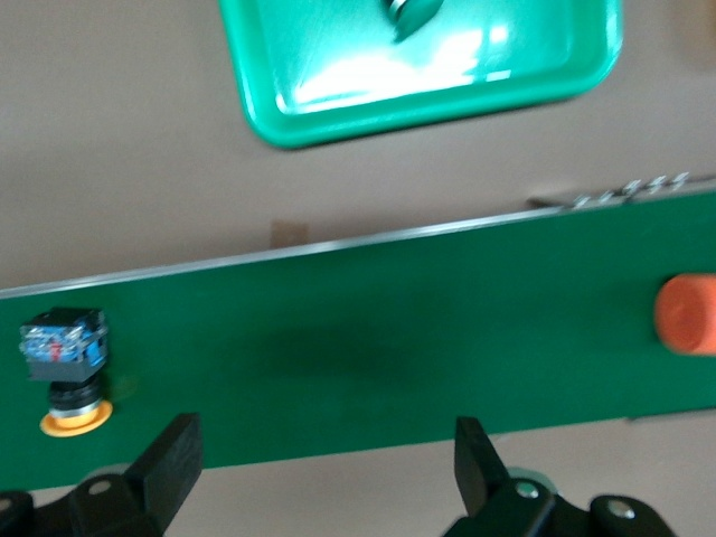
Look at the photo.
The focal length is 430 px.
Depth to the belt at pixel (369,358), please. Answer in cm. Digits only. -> 28.8
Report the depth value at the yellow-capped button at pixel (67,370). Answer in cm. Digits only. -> 26.8
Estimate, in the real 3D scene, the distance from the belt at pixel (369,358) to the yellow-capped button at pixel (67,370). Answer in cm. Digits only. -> 19.0
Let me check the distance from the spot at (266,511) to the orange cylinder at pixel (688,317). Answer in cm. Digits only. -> 38.4
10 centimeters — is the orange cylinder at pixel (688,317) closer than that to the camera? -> no
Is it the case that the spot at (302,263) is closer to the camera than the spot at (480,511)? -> no
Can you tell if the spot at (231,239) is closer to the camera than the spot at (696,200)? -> no
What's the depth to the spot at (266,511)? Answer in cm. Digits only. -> 41.2
